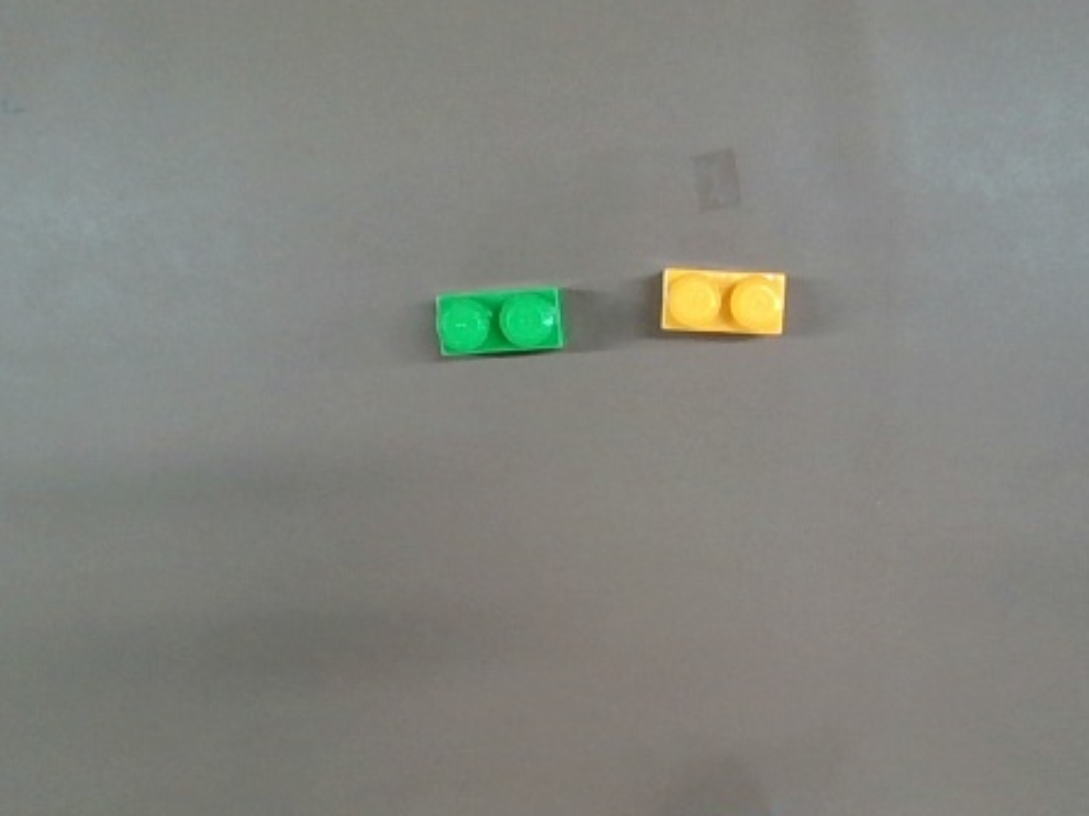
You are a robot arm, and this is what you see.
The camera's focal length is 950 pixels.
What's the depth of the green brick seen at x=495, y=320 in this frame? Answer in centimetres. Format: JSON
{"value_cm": 47.4}

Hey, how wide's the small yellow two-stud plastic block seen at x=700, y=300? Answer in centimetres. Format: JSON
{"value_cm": 3.1}

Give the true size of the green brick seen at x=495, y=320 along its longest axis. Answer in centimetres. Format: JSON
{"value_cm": 6.2}

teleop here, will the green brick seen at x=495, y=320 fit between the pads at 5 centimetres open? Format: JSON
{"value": true}

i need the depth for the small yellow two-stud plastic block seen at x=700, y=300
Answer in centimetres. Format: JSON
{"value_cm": 47.4}

